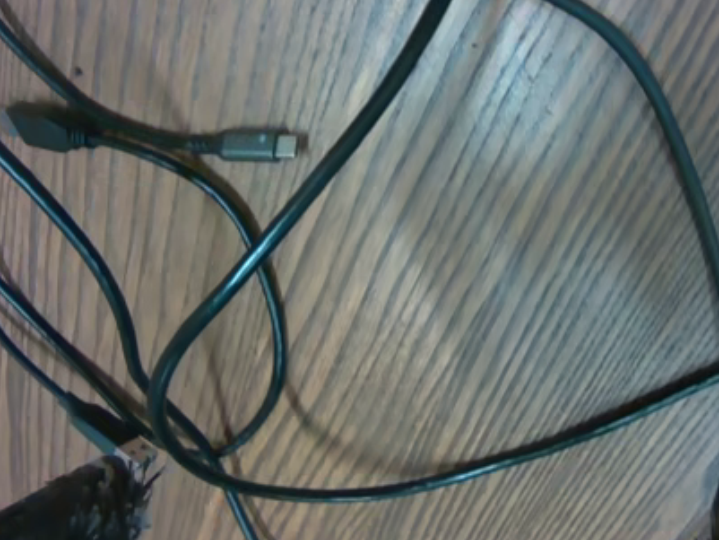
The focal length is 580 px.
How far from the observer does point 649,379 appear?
183mm

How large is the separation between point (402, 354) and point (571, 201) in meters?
0.083

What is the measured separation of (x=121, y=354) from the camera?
0.891 ft

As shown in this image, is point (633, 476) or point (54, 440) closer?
point (633, 476)

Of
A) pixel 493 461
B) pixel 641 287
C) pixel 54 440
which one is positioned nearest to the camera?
pixel 641 287

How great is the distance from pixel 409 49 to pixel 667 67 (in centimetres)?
7.4

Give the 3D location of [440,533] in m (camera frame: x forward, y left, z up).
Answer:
(0.235, -0.034, -0.109)

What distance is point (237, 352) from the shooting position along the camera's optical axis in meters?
0.246

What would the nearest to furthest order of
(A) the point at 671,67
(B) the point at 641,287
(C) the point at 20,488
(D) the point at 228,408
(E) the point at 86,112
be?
(A) the point at 671,67 → (B) the point at 641,287 → (E) the point at 86,112 → (D) the point at 228,408 → (C) the point at 20,488

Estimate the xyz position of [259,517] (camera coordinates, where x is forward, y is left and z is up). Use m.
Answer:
(0.272, 0.045, -0.113)

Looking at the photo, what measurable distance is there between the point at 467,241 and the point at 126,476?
0.424 ft

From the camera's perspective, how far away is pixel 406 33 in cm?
18.1

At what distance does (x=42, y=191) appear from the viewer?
0.173m

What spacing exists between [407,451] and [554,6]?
166 millimetres

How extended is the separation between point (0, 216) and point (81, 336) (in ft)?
0.202

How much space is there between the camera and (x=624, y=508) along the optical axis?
0.657 feet

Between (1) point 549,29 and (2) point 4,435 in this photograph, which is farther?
(2) point 4,435

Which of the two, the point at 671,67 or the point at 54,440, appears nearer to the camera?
the point at 671,67

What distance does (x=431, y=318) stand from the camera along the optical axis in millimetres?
207

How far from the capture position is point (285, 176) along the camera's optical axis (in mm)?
212

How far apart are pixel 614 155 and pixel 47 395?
0.279 m

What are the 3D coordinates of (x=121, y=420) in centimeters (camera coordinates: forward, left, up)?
(27.3, 10.5, -6.7)

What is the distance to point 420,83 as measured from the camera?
18.4 cm
